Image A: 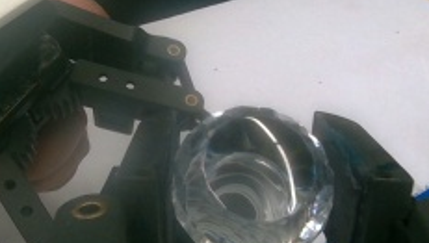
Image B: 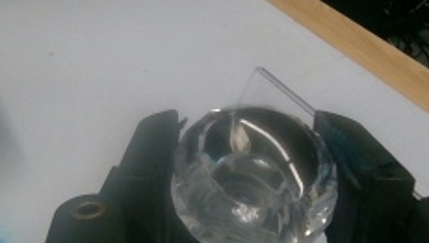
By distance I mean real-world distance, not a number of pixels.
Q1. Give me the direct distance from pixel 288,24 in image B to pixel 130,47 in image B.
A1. approx. 186 mm

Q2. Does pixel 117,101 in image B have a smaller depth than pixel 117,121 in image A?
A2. no

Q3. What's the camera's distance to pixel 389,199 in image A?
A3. approx. 75 mm

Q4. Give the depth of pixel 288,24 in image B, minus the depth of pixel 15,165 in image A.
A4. 350 mm

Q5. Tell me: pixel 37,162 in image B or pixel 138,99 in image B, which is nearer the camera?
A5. pixel 37,162 in image B

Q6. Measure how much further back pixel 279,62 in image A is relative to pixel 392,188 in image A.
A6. approx. 306 mm

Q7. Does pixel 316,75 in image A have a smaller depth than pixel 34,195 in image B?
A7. no

